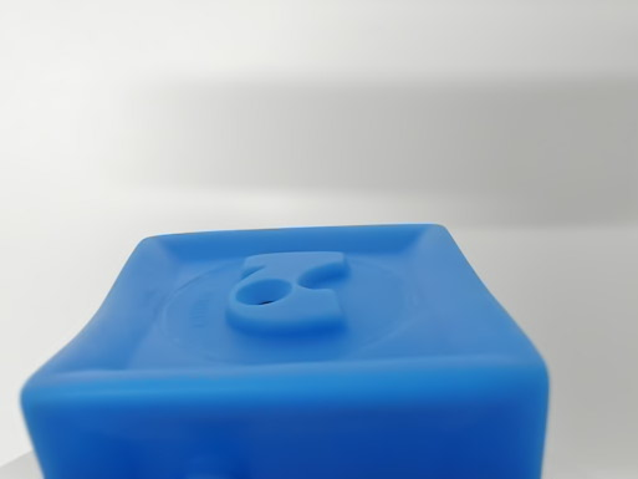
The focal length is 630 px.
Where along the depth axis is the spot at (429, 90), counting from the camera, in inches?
~10.1 in.
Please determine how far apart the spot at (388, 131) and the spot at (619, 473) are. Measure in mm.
~201 mm.
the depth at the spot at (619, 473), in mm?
~308 mm.
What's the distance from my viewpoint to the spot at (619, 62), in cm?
~25.3 cm.
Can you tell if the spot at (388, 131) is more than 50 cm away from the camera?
No.
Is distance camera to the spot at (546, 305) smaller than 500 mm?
Yes.
